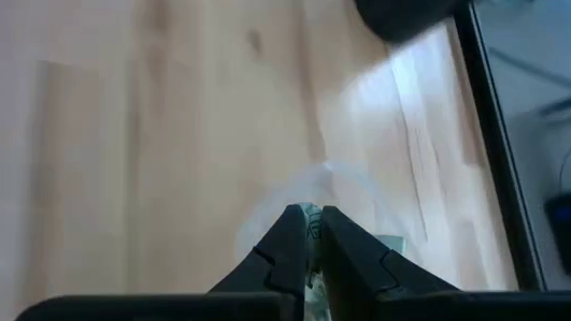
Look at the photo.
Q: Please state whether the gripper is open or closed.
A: Closed or nearly closed
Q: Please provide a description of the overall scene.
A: The view looks down on a light wooden surface with visible grain, with dark gripper fingers at the bottom of the image. A whitish, translucent item and some pale green material are near the fingertips. A dark rounded object is partly visible at the top, and a black edge separates the wood from a grey area on the right.
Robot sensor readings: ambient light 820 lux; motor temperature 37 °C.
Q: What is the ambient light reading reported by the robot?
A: 820 lux
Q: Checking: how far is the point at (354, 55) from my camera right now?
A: Around 306 mm.
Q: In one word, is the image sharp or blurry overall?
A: Blurry
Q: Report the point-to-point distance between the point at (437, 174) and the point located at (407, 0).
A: Around 155 mm.
